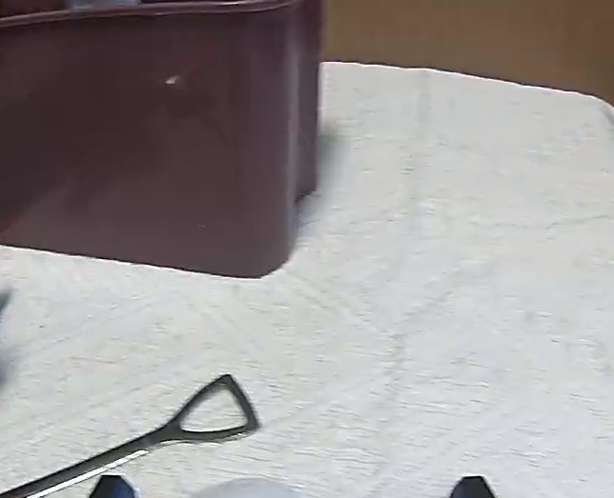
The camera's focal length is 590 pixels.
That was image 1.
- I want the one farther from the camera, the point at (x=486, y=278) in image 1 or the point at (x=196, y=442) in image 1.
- The point at (x=486, y=278) in image 1, by depth.
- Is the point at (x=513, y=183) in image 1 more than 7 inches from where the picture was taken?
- yes
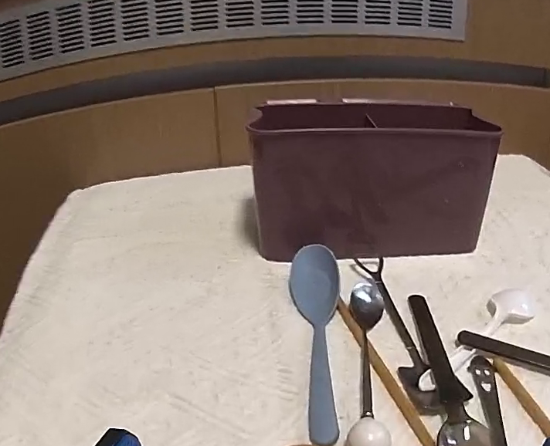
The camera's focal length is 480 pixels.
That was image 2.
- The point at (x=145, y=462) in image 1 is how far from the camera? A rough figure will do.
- It's 6 inches away.
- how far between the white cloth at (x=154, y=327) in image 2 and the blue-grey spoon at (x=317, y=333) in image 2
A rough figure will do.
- I'd say 4 inches.
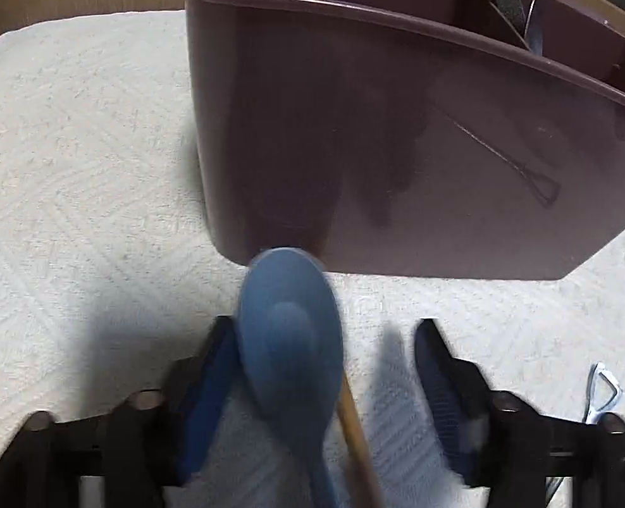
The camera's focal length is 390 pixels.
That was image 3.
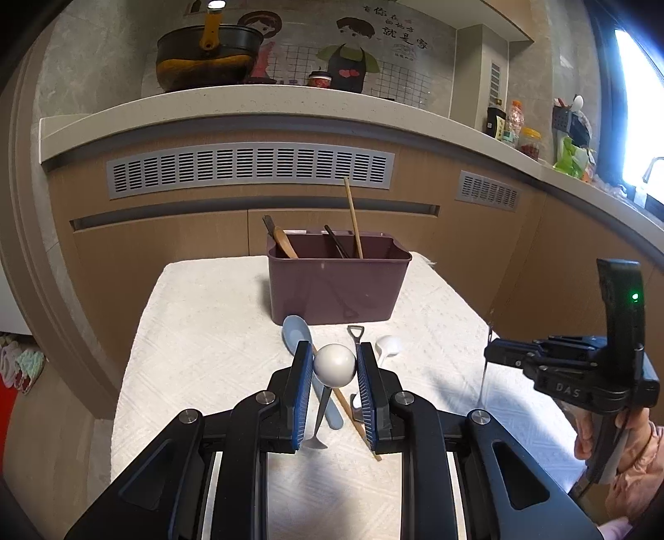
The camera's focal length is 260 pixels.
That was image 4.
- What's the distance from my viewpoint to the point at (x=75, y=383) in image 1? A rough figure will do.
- About 7 inches.
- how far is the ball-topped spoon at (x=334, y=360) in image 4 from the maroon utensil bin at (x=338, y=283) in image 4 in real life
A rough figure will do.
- About 8 inches, straight-line.
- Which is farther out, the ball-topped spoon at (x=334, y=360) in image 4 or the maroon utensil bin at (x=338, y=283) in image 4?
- It's the maroon utensil bin.
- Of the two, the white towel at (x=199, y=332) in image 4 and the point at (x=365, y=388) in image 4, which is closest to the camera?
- The point at (x=365, y=388) in image 4 is in front.
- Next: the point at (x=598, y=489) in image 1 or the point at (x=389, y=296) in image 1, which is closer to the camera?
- The point at (x=598, y=489) in image 1 is closer to the camera.
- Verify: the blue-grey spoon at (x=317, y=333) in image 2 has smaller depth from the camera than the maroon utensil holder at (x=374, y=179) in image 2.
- yes
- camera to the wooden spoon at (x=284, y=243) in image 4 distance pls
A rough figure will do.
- Approximately 13 inches.
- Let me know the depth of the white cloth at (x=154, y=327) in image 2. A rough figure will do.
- Looks like 12 inches.
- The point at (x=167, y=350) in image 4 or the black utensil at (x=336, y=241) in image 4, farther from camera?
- The black utensil at (x=336, y=241) in image 4 lies farther out.
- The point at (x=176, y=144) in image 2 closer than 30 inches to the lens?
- yes
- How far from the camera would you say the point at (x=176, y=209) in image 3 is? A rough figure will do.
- I'd estimate 6 inches.
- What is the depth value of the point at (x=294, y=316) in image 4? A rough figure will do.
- Somewhere near 13 inches.
